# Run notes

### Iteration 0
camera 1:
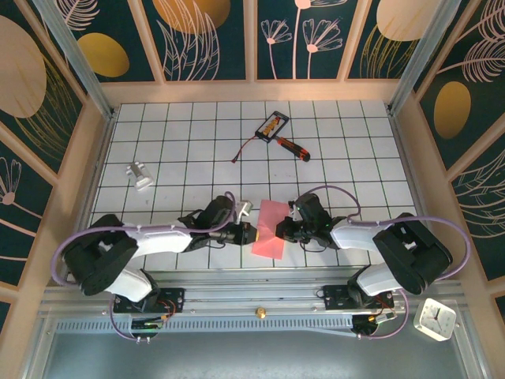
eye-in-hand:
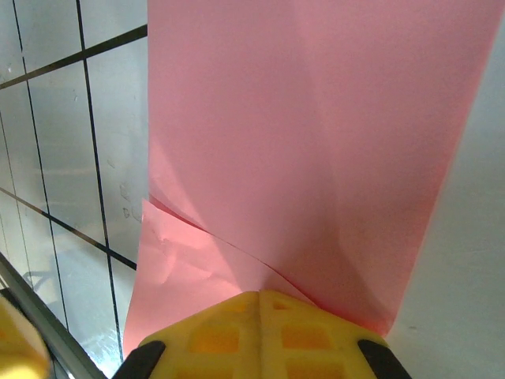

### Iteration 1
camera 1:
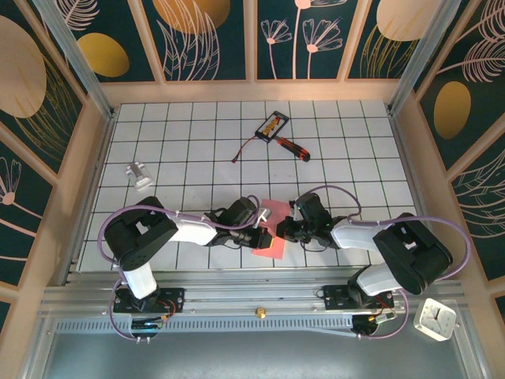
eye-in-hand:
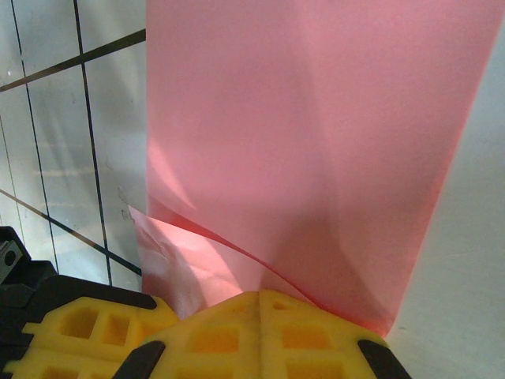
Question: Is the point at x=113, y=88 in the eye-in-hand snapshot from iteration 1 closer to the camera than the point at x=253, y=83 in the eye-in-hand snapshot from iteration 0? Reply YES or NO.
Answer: NO

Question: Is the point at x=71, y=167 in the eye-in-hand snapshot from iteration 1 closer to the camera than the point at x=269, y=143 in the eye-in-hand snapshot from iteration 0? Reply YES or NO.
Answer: NO

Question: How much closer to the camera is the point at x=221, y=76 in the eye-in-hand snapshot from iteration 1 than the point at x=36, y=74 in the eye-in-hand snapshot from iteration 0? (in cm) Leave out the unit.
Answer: 10.7

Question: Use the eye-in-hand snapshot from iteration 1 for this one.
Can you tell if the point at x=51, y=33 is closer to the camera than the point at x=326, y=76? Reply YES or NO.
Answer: NO

